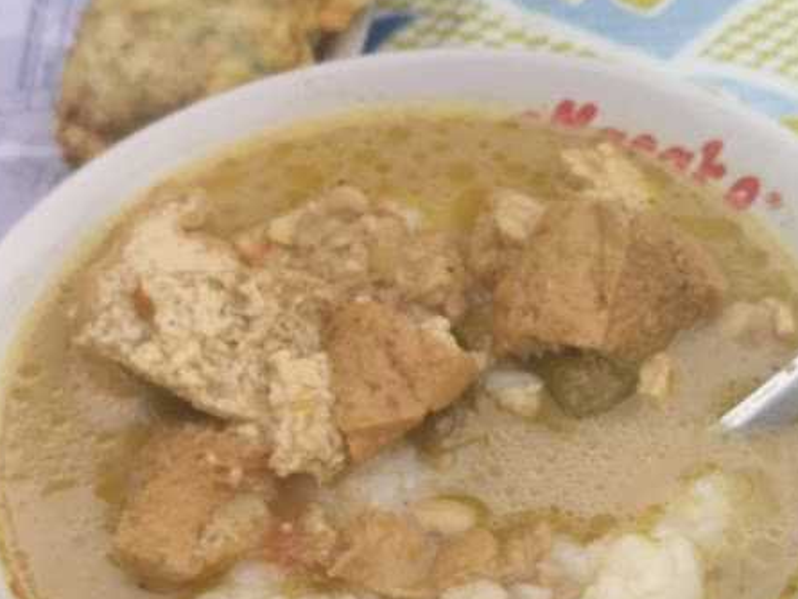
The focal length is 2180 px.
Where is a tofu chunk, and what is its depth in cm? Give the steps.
Pixel: (183, 312)
Edges: (126, 230), (260, 422)
Size in the image = √((260 − 126)² + (422 − 230)²) = 234 px
Actual size ≈ 4.4 cm
Depth = focal length × actual size / size in the image = 2180 × 4.4 / 234 = 41.0 cm
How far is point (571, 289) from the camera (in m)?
0.40
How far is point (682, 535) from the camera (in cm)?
37.3
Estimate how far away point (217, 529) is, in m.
0.38
